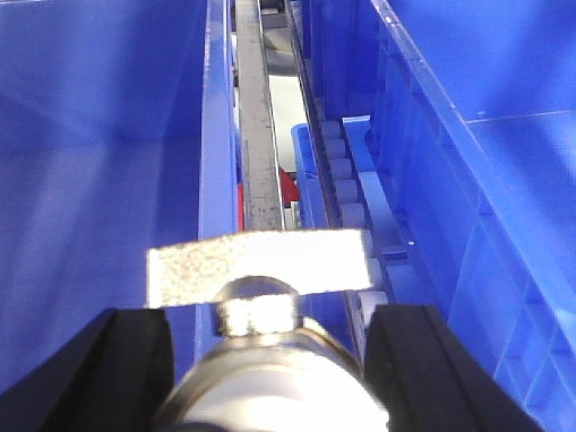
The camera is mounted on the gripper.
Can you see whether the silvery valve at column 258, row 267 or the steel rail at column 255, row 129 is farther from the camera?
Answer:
the steel rail
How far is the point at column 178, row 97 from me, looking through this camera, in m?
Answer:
approximately 0.574 meters
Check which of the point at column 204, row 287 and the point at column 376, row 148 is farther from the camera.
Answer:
the point at column 376, row 148
